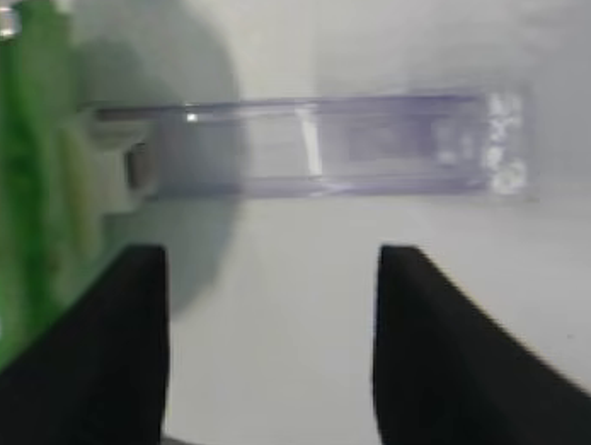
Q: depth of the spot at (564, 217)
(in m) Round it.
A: 0.28m.
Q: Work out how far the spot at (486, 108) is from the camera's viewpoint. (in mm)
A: 274mm.
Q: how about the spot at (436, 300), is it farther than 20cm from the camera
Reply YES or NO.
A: NO.
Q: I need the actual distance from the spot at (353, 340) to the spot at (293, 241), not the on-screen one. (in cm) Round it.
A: 4cm.
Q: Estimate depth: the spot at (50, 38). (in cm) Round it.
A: 23cm.
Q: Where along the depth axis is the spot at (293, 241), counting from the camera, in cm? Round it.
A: 30cm.
